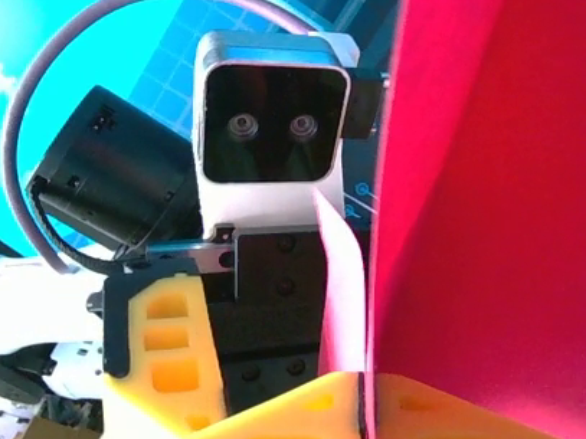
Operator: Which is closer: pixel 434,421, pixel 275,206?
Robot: Pixel 434,421.
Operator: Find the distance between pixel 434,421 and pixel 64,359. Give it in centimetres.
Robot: 45 cm.
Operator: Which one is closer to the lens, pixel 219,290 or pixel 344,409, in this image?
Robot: Pixel 344,409.
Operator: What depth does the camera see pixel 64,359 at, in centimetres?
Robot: 47 cm.
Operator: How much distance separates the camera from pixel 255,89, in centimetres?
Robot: 16 cm.
